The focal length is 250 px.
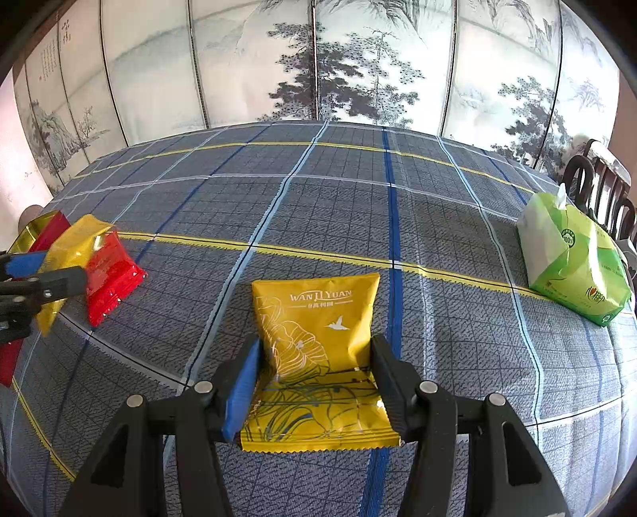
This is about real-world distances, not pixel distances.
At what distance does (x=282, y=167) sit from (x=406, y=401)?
0.866 feet

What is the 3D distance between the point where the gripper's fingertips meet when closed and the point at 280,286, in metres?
0.036

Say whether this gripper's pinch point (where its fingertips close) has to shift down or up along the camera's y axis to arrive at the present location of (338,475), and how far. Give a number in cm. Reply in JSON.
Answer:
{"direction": "down", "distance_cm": 5.3}

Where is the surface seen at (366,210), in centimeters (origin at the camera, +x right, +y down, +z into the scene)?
(4.6, -5.6, 20.2)

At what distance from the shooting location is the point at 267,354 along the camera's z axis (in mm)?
106

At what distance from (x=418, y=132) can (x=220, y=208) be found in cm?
38.0

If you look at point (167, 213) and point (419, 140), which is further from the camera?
point (419, 140)

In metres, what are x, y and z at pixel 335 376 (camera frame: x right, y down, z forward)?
(0.009, 0.043, 0.096)

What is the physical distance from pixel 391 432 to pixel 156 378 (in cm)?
12.8

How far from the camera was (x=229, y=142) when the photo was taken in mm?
339

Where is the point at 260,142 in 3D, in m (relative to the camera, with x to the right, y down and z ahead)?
(-0.081, -0.201, 0.326)

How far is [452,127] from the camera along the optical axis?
71.5cm

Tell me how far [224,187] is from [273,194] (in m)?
0.061

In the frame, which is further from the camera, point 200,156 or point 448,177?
point 200,156

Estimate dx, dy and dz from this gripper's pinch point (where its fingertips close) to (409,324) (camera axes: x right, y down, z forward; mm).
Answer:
(54, -8, 2)

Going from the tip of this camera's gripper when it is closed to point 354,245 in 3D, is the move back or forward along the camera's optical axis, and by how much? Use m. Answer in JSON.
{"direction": "forward", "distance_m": 0.045}

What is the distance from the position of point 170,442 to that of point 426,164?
1.217 ft

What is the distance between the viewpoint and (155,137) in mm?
852

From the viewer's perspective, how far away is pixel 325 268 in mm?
161

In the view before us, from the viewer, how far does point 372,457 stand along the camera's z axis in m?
0.086

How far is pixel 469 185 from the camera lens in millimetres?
243

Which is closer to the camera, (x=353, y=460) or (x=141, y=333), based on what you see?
(x=353, y=460)

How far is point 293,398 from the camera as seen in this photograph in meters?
0.092

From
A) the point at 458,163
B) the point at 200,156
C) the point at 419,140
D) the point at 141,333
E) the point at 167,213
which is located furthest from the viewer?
the point at 419,140

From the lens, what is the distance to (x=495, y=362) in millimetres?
109

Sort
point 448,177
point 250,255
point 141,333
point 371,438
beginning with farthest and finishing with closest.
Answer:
1. point 448,177
2. point 250,255
3. point 141,333
4. point 371,438

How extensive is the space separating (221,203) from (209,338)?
0.140 metres
